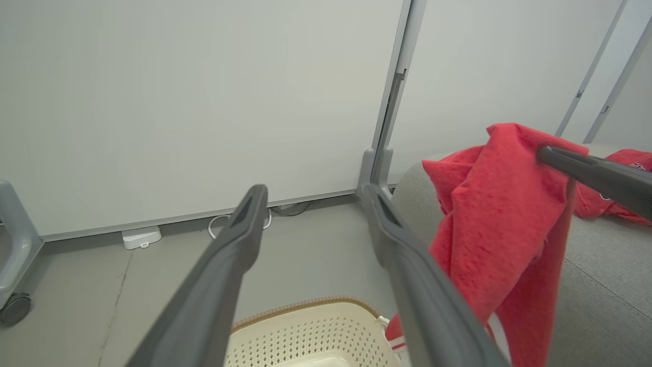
The distance from the camera to the basket at 308,329 comes out to 476mm.
The z-distance from the camera to point 146,282 is 621mm.
The camera depth at point 473,129 is 1039mm.
Between point 456,100 and point 134,209, the more distant from the lens is point 456,100.
The range from the camera to point 181,234 is 775mm.
The camera is separated from point 54,65 by 452mm.
Along the camera's viewing axis, point 493,40 is 834mm out.
